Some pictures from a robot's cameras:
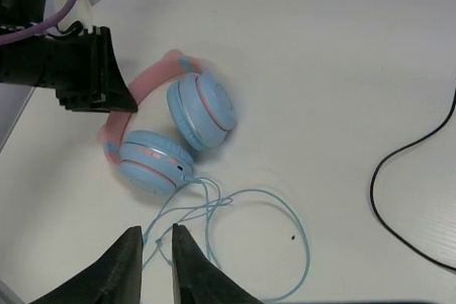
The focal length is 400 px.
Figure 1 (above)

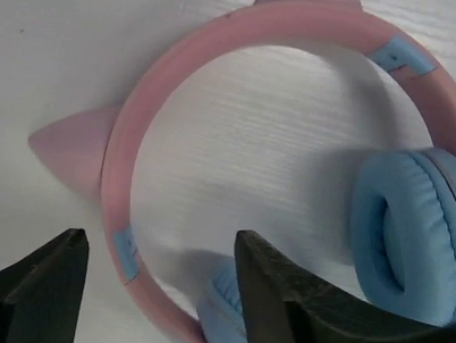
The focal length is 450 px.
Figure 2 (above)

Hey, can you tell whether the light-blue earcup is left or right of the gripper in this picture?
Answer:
Right
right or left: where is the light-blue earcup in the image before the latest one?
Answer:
Left
